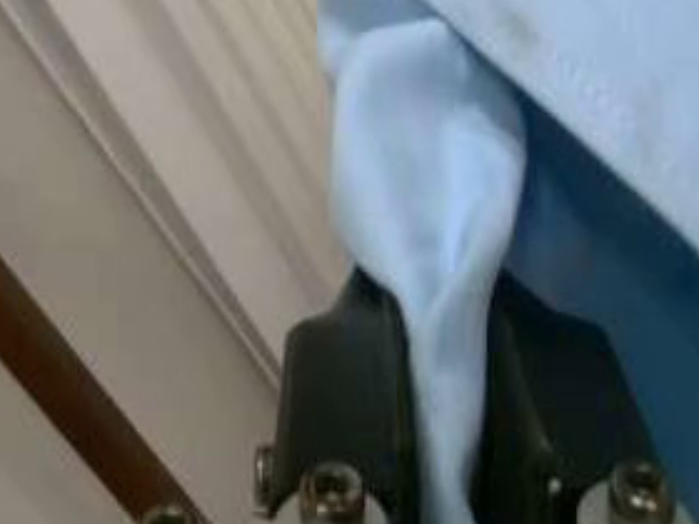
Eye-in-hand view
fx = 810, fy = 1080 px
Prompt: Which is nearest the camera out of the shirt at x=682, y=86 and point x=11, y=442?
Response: the shirt at x=682, y=86

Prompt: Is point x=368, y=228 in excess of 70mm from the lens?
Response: yes

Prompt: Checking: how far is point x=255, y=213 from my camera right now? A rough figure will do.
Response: around 114cm

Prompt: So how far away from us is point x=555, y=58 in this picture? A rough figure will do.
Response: around 12cm

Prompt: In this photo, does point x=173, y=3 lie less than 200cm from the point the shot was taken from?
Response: yes

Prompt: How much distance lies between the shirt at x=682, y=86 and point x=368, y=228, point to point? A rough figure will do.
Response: around 5cm

